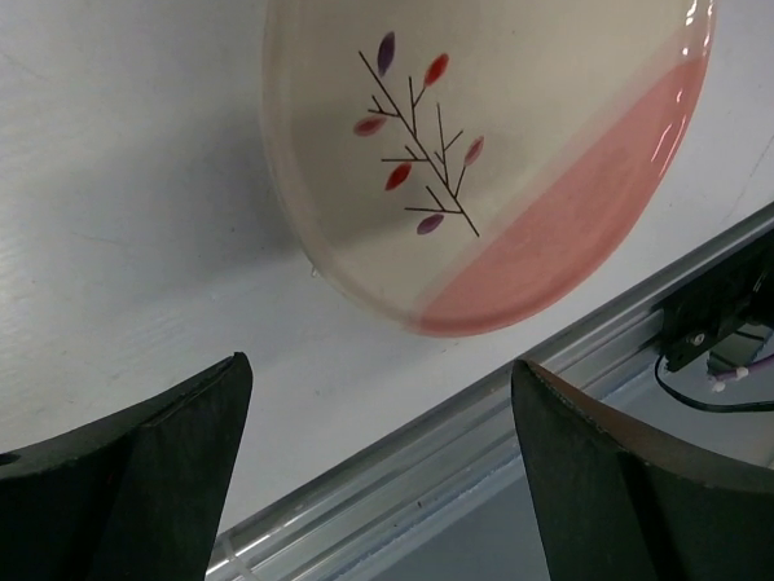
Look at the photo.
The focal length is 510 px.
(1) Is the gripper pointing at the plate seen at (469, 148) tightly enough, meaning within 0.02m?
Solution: No
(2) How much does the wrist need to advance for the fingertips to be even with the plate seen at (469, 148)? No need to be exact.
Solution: ~11cm
